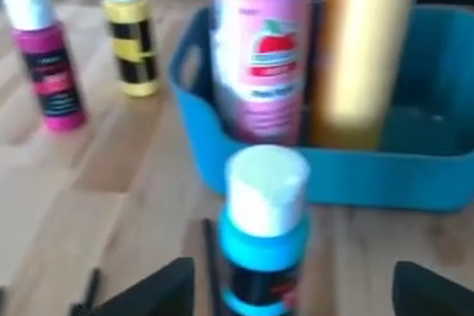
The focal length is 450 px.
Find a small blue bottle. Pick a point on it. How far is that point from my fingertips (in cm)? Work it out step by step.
Where the fingertips would meet: at (298, 288), depth ≈ 11.0 cm
Small blue bottle: at (264, 219), depth ≈ 15.1 cm
Ahead = object depth − fingertip depth = 15.1 − 11.0 = 4.1 cm
Right of the fingertips ≈ -0.8 cm
Down from the fingertips ≈ -1.6 cm
Straight-line distance = √(ahead² + right² + down²) = √(4.1² + (-0.8)² + (-1.6)²) = 4.5 cm
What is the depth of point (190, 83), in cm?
28.2
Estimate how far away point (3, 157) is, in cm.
31.4
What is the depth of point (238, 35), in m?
0.21
